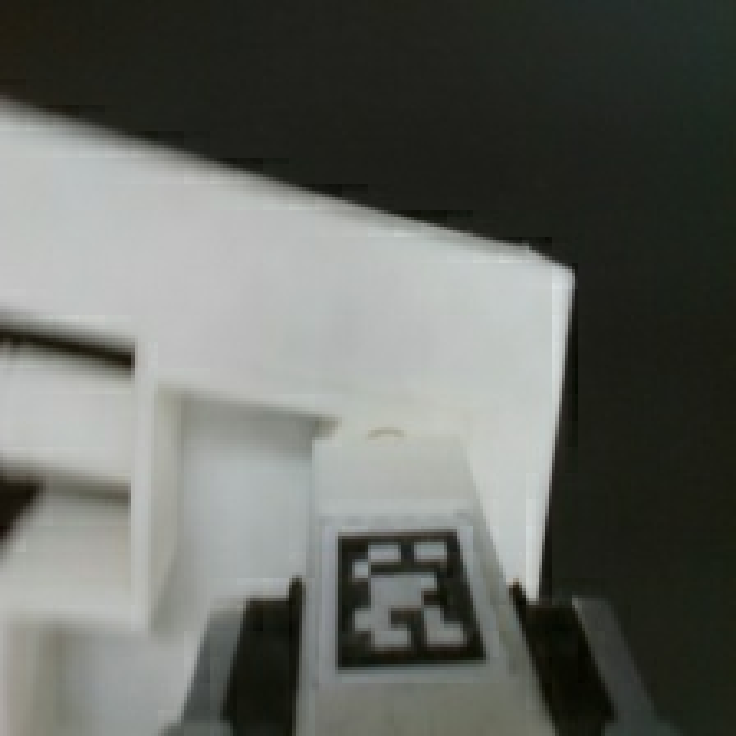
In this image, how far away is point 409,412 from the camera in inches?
4.50

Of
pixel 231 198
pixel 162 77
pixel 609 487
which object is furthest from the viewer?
pixel 609 487

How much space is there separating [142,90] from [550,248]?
107mm

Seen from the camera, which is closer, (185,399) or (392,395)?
(392,395)

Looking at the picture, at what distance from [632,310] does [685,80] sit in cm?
3.7

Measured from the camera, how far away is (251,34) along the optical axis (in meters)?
0.13

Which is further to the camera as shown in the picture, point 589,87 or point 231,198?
point 589,87

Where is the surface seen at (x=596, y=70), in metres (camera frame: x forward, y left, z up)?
(0.137, -0.059, 0.043)

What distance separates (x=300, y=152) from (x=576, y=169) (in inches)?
2.90

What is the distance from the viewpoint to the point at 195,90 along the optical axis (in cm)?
12.8

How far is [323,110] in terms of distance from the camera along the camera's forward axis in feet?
0.43

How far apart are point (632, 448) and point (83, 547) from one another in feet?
0.48

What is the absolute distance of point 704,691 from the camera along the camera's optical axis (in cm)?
16.4

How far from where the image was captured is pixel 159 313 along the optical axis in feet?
0.35

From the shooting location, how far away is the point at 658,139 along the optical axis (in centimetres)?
14.1

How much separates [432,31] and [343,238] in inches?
1.80

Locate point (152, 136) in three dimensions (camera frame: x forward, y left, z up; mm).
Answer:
(128, 54, 31)

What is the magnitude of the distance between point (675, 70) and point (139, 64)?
13.8 cm

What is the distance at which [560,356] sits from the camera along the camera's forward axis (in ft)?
0.38

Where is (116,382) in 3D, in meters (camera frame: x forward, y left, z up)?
(0.120, 0.059, -0.003)

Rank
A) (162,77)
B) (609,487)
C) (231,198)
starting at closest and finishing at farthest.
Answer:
(231,198), (162,77), (609,487)

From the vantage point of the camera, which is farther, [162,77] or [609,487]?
[609,487]

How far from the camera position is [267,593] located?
0.476 feet
